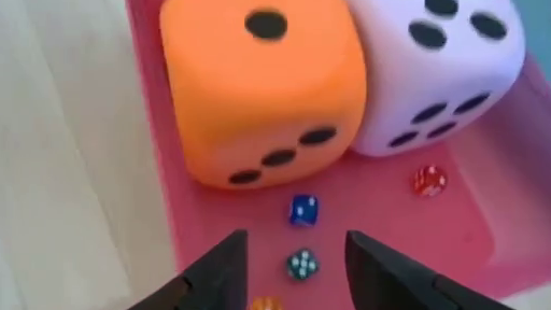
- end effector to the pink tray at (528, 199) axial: 10.3 cm
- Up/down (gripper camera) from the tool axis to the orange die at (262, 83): up
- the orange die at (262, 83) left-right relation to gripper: left
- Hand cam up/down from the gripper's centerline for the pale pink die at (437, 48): up
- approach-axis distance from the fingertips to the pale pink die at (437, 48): 6.1 cm
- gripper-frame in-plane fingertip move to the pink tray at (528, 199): right 15.1 cm and down 2.6 cm
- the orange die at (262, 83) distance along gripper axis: 3.6 cm
